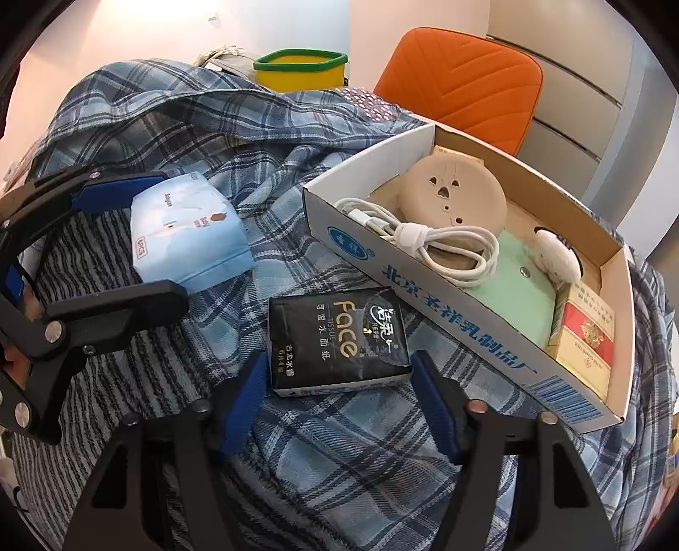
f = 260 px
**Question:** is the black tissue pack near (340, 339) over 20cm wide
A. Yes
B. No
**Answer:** B. No

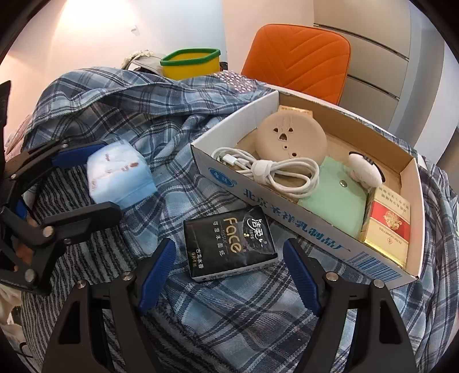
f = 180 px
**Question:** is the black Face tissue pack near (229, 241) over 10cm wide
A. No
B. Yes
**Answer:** A. No

